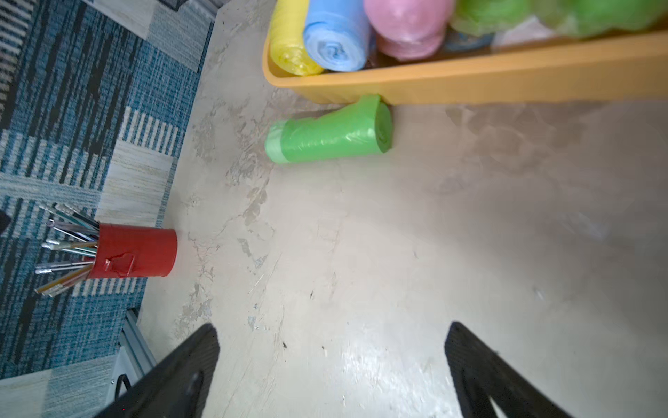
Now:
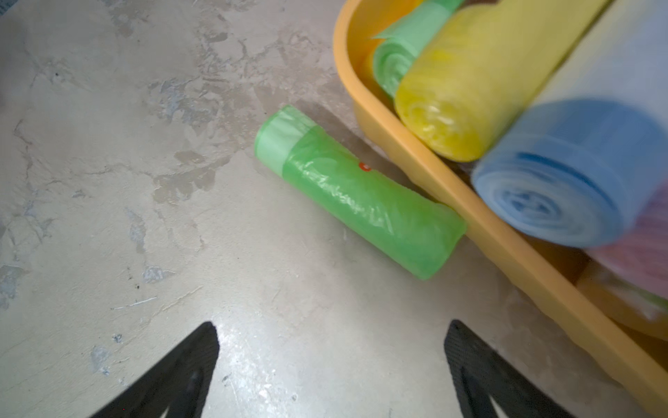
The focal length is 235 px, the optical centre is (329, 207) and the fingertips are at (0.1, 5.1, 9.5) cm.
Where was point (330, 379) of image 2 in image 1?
[367, 257]
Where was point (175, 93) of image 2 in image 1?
[236, 168]
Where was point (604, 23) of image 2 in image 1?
out of view
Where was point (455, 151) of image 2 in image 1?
[317, 63]
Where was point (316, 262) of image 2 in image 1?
[330, 196]
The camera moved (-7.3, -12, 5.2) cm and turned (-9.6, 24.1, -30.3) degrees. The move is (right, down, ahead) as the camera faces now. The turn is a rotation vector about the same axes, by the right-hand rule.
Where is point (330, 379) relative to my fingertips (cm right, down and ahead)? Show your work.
Match in image 1: (367, 257)
Lens distortion: small
Without the rotation = (367, 257) rotated by (9.6, -24.1, 30.3) degrees = (250, 205)
Shift in y = 205 − 379 = -174 px
Pixels from centre = 205 − 207 = -2 px
Depth = (focal length × move down − pixels from centre × move ahead) ÷ shift = (235 × (-12) − (-2) × 5.2) ÷ (-174) = (-2820 − (-10.4)) ÷ (-174) = -2809.6 ÷ (-174) = 16.1 cm
Right of the camera ≈ 0.1 cm
Down from the camera ≈ 11.0 cm
From the fingertips = (right, down, depth) − fingertips = (0.1, 11.0, 16.1) − (0.1, 5.1, 9.5) = (0.0, 5.9, 6.6) cm
If I closed now, would that point be between the fingertips? no
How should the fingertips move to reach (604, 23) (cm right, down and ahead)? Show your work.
Match in image 1: out of view, so can't triangulate
Estimated depth ≈ 8.9 cm
Right of the camera ≈ 10.5 cm
Down from the camera ≈ -6.5 cm
From the fingertips = (right, down, depth) − fingertips = (10.5, -6.5, 8.9) − (0.1, 5.1, 9.5) = (10.4, -11.6, -0.6) cm
If I closed now, would that point be between the fingertips? no
